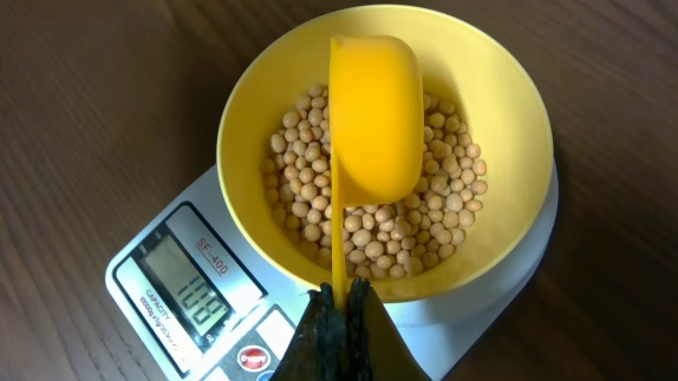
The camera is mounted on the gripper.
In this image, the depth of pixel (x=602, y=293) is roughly 19.3 centimeters.
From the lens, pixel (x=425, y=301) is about 16.3 centimeters away.
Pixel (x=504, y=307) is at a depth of 17.5 centimeters.
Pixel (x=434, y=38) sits 15.6 centimeters from the camera.
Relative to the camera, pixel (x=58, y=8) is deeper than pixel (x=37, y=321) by 7.9 centimeters.
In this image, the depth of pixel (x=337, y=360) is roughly 6.8 centimeters.
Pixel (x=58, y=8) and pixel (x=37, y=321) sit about 23.1 centimeters from each other.
